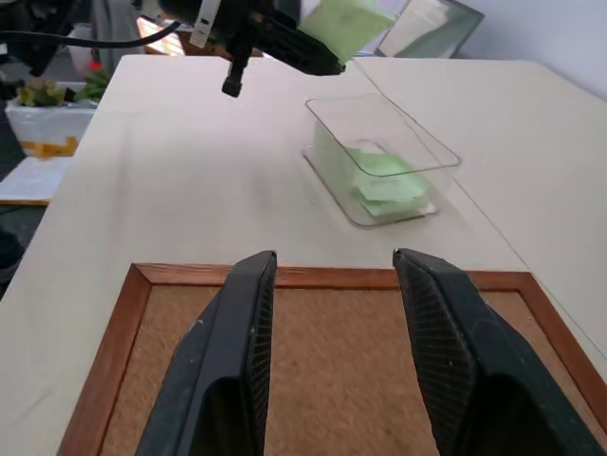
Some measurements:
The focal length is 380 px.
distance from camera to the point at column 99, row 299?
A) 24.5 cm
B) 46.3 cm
A
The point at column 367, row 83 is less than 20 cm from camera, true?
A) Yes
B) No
B
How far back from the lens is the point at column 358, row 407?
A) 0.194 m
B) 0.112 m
A
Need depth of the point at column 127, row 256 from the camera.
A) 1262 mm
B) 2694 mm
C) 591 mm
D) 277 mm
D
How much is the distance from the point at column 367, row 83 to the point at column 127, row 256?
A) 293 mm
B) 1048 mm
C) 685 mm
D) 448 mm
D
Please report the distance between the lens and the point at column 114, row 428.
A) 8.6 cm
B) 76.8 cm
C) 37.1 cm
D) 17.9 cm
D
